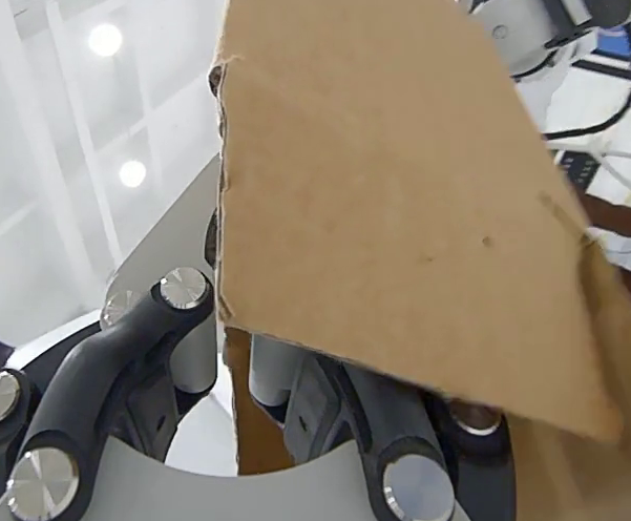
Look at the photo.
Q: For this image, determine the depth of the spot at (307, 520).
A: 6.4 cm
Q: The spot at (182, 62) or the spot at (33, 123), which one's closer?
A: the spot at (33, 123)
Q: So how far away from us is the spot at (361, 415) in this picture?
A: 7.4 cm
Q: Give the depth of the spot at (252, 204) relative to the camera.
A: 7.3 cm
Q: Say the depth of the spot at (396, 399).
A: 7.6 cm
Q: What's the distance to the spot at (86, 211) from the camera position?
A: 393.4 cm
